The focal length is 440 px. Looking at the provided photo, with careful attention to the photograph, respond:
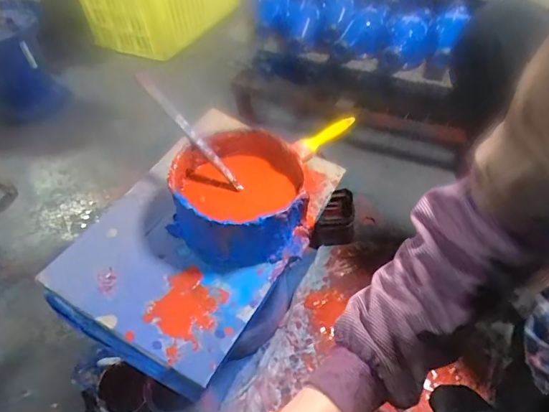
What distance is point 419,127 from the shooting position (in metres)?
0.947

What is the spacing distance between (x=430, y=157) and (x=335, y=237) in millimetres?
309

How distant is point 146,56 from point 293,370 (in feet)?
3.534

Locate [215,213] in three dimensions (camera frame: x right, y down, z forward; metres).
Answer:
(-0.088, 0.011, 0.657)

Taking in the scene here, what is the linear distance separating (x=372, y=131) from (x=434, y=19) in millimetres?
247

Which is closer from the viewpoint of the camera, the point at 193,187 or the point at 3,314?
the point at 193,187

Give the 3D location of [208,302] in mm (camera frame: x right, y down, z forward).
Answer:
(-80, 117, 534)

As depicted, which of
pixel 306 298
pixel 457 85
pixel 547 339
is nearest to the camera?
pixel 547 339

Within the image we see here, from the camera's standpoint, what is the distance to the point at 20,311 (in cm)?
83.8

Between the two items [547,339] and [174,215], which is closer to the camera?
[547,339]

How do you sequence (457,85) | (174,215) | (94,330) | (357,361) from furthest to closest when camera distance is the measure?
1. (457,85)
2. (174,215)
3. (94,330)
4. (357,361)

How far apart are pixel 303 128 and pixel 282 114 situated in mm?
60

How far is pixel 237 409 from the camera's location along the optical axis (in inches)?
25.92

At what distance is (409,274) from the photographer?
0.354 meters

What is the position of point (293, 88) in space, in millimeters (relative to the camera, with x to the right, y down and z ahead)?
(42, -257, 960)

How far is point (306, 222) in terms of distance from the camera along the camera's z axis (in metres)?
0.607

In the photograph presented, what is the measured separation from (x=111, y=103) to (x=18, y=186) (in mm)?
315

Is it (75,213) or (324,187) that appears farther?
(75,213)

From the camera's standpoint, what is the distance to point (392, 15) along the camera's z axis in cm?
89.5

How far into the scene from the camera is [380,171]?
958 millimetres

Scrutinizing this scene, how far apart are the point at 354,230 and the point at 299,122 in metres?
0.282

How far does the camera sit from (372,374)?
1.087 feet

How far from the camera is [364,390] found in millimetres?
328
